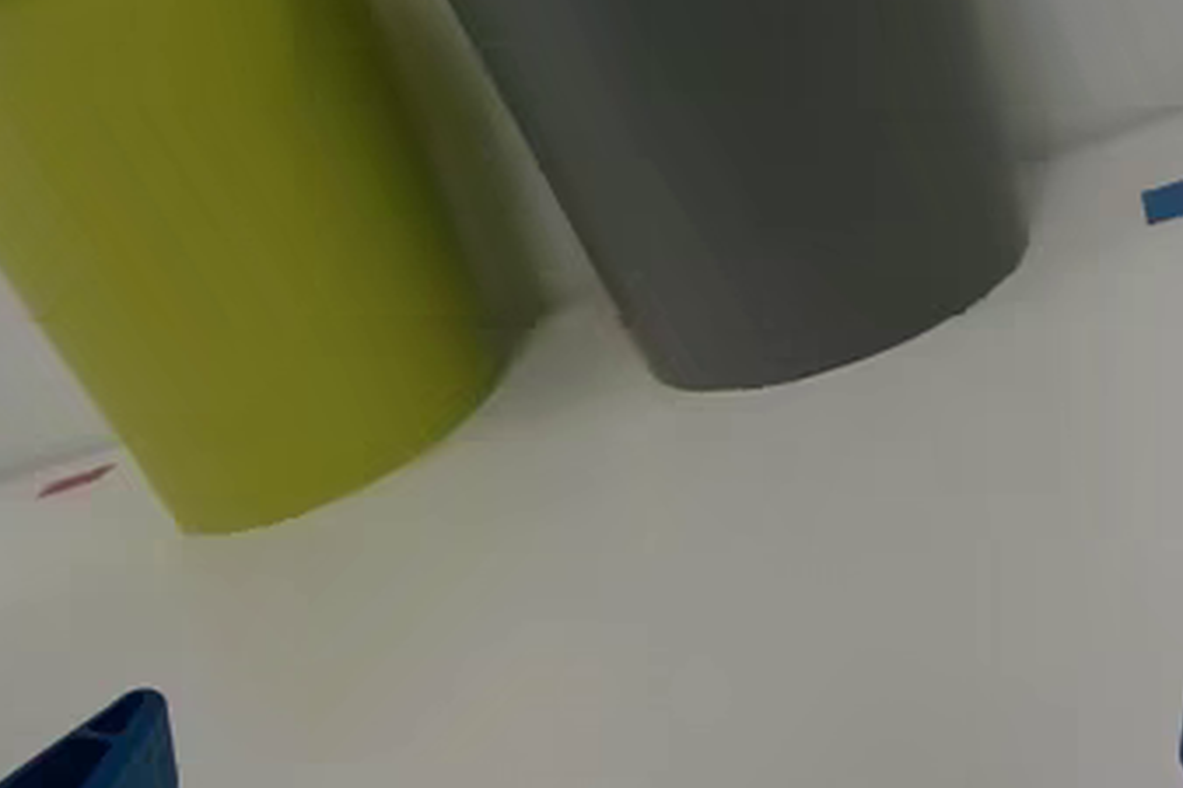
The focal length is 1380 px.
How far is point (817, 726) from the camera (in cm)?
29.7
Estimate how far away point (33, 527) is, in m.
0.68
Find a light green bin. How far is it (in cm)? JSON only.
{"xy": [211, 162], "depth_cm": 50.0}
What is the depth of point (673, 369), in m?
0.51
